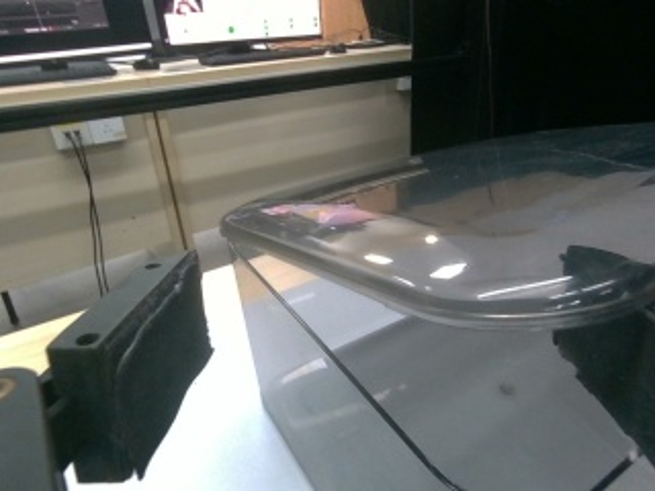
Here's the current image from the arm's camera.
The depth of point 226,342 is 281 millimeters.
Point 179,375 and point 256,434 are 142 millimeters apart.
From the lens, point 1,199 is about 1112 millimeters away.
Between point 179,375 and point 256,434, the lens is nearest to point 179,375.
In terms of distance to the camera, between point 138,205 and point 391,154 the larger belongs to point 391,154.
